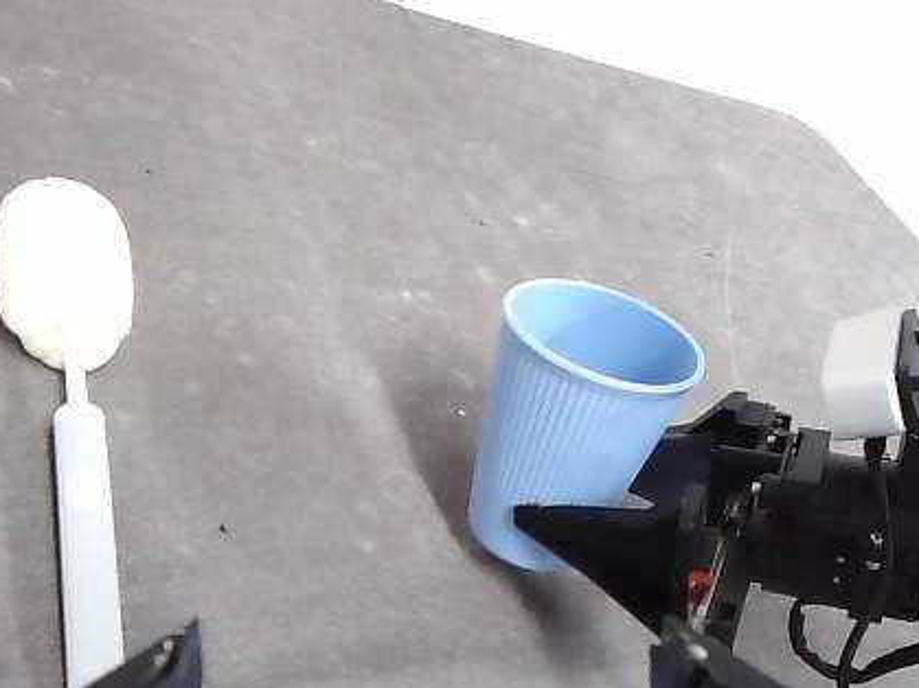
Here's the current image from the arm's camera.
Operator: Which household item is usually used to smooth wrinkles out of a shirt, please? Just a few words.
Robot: A clothes iron
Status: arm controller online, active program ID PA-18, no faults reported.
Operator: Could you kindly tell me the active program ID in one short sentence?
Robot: The active program ID is PA-18.
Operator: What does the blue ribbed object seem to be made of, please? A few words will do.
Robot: It looks like plastic
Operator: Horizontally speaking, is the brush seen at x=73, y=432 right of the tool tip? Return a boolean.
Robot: false
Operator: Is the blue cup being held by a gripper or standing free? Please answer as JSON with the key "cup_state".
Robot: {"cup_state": "held by a gripper"}
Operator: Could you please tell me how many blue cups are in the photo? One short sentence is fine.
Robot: There is one blue cup.
